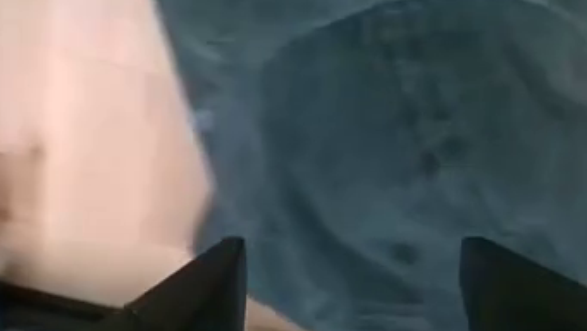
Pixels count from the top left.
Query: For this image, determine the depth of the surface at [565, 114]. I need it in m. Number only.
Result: 0.154
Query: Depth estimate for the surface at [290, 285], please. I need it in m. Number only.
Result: 0.203
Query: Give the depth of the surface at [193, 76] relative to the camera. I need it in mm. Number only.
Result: 204
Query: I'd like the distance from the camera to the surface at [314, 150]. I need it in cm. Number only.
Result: 17.8
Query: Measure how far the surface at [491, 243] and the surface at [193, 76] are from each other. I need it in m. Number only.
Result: 0.135
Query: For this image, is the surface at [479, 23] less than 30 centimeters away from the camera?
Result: yep
